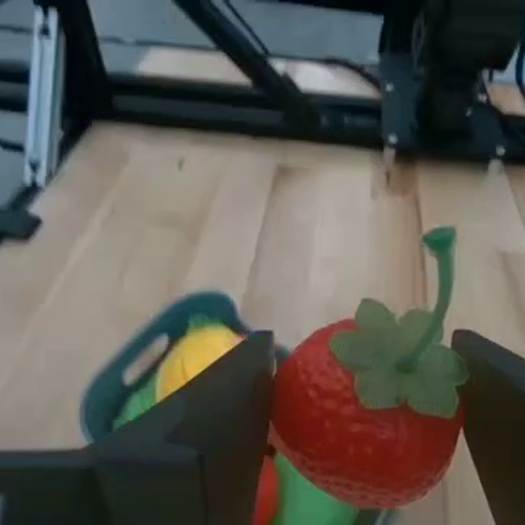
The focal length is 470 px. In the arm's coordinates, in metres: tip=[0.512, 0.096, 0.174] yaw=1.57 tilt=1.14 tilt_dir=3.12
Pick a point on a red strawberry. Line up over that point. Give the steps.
Red strawberry: at (369, 409)
Spot straight below the gripper: (367, 346)
Gap right in the picture: about -0.001 m
Gap up in the picture: about -0.020 m
Picture right, in the arm's axes = (cos(yaw), sin(yaw)) = (cos(1.57), sin(1.57)) = (0.001, 1.000)
Picture up, in the arm's axes = (-sin(yaw), cos(yaw)) = (-1.000, 0.001)
Move = gap right * picture right + gap up * picture up = -0.001 * (0.001, 1.000) + (-0.020) * (-1.000, 0.001) = (0.020, -0.001) m
Goal = tip + move = (0.512, 0.096) + (0.020, -0.001) = (0.532, 0.095) m
Distance to move = sqrt(0.020^2 + (-0.001)^2) = 0.02002 m
Already lined up (within 0.02 m)? 0.02002 >= 0.02, so no
